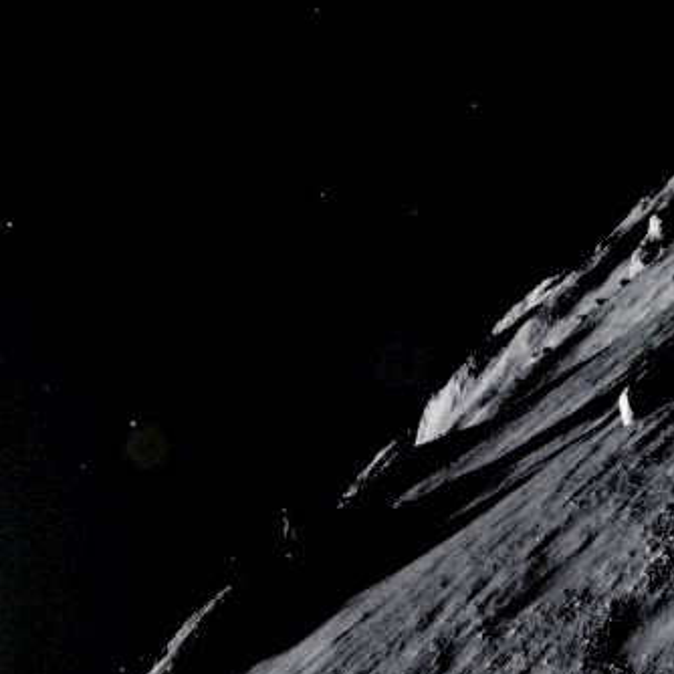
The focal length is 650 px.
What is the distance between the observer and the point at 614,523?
8.19 metres

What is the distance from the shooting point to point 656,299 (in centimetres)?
5897

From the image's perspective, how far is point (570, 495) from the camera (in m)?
11.4

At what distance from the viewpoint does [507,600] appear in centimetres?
820

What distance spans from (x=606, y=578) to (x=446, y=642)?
253 centimetres

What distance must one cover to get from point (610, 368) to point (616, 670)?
28707mm

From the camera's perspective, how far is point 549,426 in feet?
82.3

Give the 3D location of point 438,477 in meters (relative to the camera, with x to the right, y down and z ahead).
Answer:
(6.52, 9.72, 43.41)

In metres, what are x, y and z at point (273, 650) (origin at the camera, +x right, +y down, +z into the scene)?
(-2.00, 9.75, 18.72)

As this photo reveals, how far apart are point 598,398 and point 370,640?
14.4 metres

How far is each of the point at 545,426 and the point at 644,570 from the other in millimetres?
20630

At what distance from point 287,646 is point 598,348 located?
5069cm

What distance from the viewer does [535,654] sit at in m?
6.05

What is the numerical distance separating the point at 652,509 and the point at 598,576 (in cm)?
131

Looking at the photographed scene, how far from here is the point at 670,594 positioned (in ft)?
17.8

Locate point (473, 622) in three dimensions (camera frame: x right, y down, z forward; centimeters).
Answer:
(173, 377, 829)

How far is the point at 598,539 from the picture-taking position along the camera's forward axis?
8.02 m

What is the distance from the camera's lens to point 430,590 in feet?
39.2
